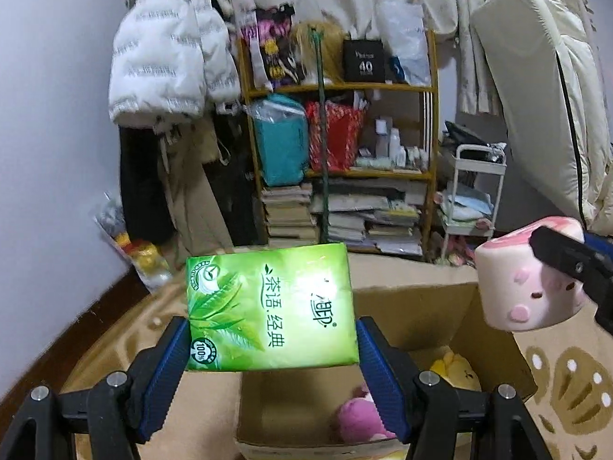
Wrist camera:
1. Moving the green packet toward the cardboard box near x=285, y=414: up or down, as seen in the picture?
down
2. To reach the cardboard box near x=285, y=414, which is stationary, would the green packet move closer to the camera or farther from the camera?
farther
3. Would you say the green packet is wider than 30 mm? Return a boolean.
true
